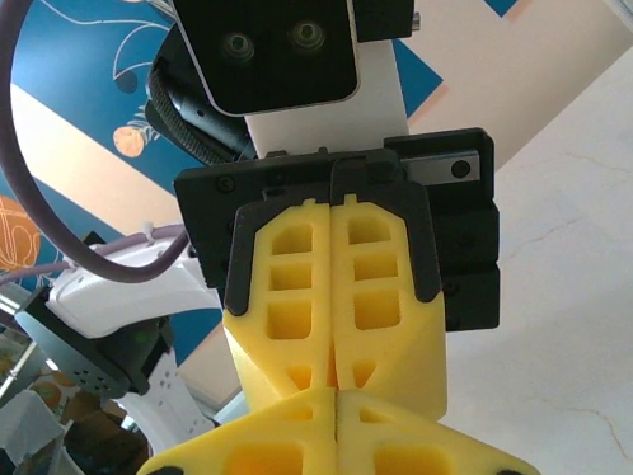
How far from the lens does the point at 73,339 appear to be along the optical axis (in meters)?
0.41

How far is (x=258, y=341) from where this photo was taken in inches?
4.42

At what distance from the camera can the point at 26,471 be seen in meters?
2.44

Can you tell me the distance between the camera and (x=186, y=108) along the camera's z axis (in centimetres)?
22.4

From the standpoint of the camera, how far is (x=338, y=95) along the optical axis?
13.9 centimetres

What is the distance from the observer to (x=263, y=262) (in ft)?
0.42

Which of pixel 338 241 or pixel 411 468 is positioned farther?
pixel 338 241

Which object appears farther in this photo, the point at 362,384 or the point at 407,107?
the point at 407,107

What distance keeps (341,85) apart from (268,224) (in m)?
0.04

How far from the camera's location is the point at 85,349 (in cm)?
41.5

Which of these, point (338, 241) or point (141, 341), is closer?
point (338, 241)

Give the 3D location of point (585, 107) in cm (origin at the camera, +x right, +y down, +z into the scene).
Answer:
(33.4, -16.2, 60.4)

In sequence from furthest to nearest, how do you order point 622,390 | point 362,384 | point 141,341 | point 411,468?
point 141,341 > point 622,390 > point 362,384 > point 411,468

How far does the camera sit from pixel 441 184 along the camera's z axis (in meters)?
0.16

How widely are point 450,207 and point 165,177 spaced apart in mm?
718

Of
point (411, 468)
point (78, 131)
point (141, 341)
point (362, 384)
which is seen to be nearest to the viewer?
point (411, 468)

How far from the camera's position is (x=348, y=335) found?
10.9 centimetres

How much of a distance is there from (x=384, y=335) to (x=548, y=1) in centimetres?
69.6

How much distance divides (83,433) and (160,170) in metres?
2.79

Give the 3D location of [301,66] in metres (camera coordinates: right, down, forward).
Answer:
(-0.004, -0.045, 0.132)

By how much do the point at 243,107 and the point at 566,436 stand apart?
35.5cm

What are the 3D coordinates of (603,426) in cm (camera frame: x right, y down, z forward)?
(20.3, 13.4, 34.5)

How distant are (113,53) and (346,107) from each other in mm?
686
